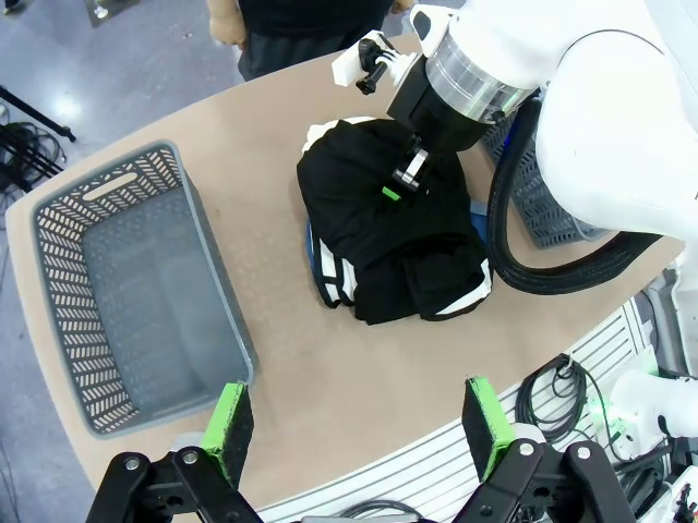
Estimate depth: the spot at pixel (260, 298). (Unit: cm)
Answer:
Approximately 52.2 cm.
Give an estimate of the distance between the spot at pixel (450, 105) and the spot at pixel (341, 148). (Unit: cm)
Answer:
It comes to 17.2 cm.
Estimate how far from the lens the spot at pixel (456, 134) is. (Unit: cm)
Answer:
Roughly 31.6 cm from the viewpoint.
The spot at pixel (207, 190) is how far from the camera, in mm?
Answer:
The depth is 537 mm.
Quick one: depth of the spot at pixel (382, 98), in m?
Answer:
Around 0.584 m.
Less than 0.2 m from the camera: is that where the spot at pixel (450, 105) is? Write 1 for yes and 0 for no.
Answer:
0
